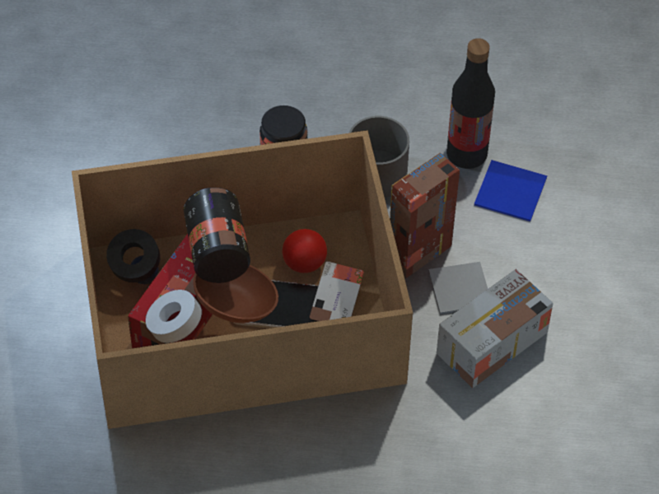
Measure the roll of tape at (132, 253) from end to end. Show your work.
True size ≈ 7.5 cm
Endpoints: (121, 232), (145, 279)
Apparent size = √((145 - 121)² + (279 - 232)²) = 53 px
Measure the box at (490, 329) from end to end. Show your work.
True size ≈ 15.7 cm
Endpoints: (446, 362), (541, 292)
Apparent size = √((541 - 446)² + (362 - 292)²) = 118 px
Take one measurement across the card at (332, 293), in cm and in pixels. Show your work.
True size ≈ 5.3 cm
Endpoints: (318, 289), (355, 300)
Apparent size = √((355 - 318)² + (300 - 289)²) = 39 px
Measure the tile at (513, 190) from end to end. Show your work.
True size ≈ 8.3 cm
Endpoints: (482, 182), (539, 198)
Apparent size = √((539 - 482)² + (198 - 182)²) = 59 px
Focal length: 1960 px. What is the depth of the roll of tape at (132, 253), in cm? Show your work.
Distance = focal length · true size / apparent size = 1960 · 7.5 / 53 = 277.4 cm
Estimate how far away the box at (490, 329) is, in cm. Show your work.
Distance = focal length · true size / apparent size = 1960 · 15.7 / 118 = 260.8 cm
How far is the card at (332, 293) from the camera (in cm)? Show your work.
Distance = focal length · true size / apparent size = 1960 · 5.3 / 39 = 266.4 cm
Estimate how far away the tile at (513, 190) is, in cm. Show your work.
Distance = focal length · true size / apparent size = 1960 · 8.3 / 59 = 275.7 cm
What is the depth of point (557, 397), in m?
2.594
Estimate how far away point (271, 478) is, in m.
2.518
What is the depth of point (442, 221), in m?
2.662
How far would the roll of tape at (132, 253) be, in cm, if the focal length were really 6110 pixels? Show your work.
Distance = focal length · true size / apparent size = 6110 · 7.5 / 53 = 864.6 cm
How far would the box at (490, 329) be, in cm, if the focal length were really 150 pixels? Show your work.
Distance = focal length · true size / apparent size = 150 · 15.7 / 118 = 20.0 cm
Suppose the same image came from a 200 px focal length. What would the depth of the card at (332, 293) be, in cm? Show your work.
Distance = focal length · true size / apparent size = 200 · 5.3 / 39 = 27.2 cm
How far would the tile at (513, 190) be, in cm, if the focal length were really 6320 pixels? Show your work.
Distance = focal length · true size / apparent size = 6320 · 8.3 / 59 = 889.1 cm
